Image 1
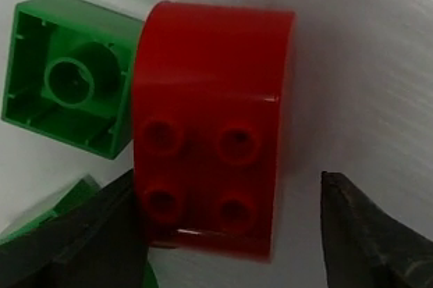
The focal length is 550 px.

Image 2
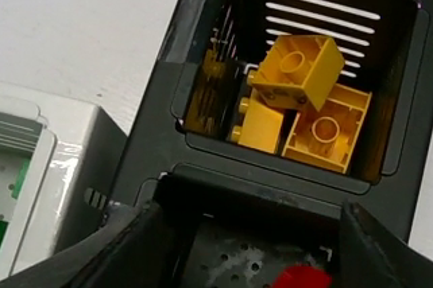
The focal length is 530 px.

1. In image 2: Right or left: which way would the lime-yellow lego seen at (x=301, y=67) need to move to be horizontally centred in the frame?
Left
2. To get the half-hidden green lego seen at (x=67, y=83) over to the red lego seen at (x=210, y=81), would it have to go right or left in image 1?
Right
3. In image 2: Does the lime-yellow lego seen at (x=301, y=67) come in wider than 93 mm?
No
